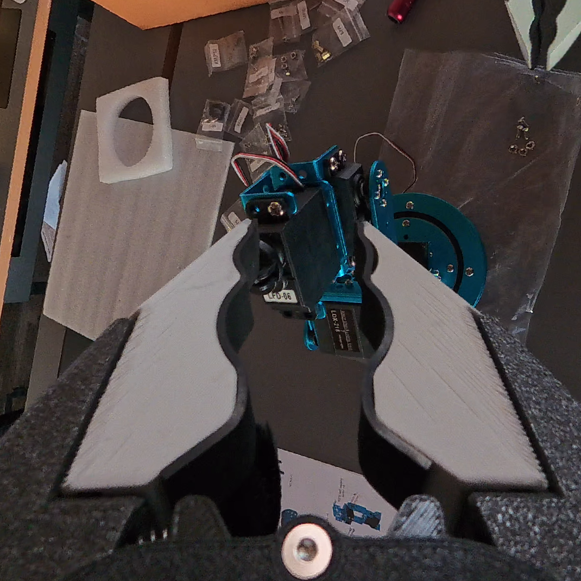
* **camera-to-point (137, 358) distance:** 8.5 cm
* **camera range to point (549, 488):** 6.2 cm
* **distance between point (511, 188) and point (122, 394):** 38.9 cm
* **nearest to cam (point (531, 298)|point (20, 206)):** Point (531, 298)
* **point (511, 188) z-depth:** 37.5 cm
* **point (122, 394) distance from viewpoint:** 7.8 cm
